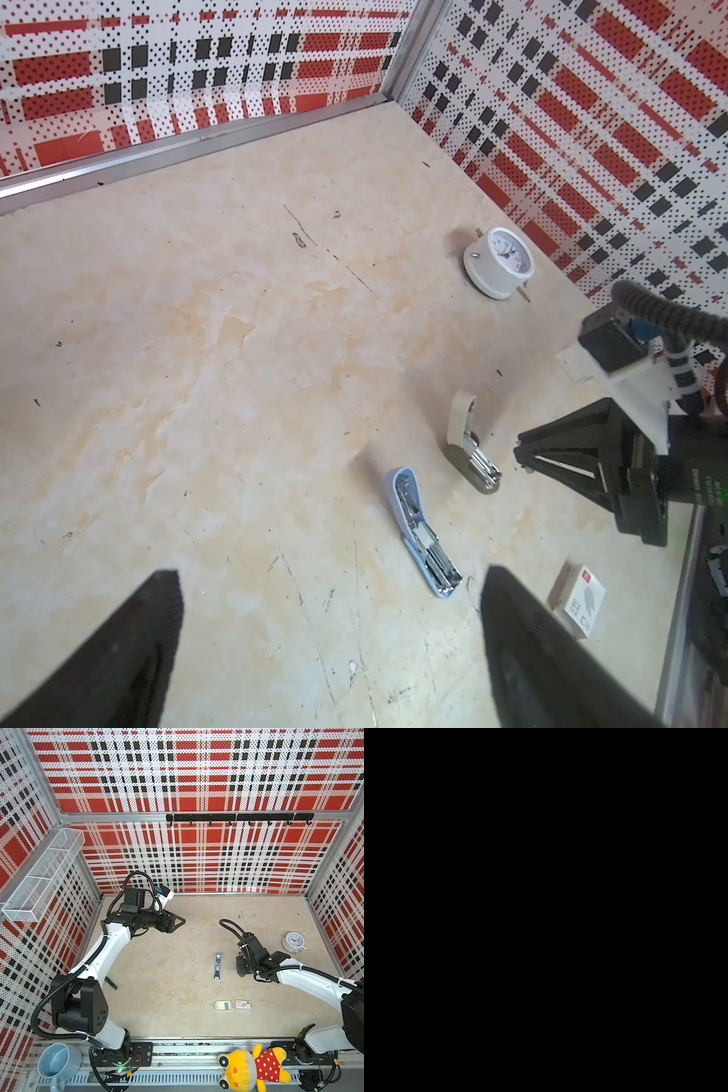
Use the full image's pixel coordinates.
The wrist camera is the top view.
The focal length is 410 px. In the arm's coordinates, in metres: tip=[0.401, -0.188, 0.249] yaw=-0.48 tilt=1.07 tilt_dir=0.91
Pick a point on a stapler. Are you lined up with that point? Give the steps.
Stapler: at (420, 535)
Going straight down, the gripper lands at: (214, 629)
Gap right in the picture ≈ 0.164 m
Gap up in the picture ≈ 0.065 m
Picture right, in the arm's axes = (cos(yaw), sin(yaw)) = (cos(-0.48), sin(-0.48)) = (0.887, -0.462)
Picture up, in the arm's axes = (-sin(yaw), cos(yaw)) = (0.462, 0.887)
Move = gap right × picture right + gap up × picture up = 0.164 × (0.887, -0.462) + 0.065 × (0.462, 0.887) = (0.175, -0.018) m
New position = tip + move = (0.401, -0.188) + (0.175, -0.018) = (0.576, -0.206) m
Length of the move = √(0.175² + (-0.018)²) = 0.176 m
Lined up (within 0.02 m)? 0.176 ≥ 0.02, so no
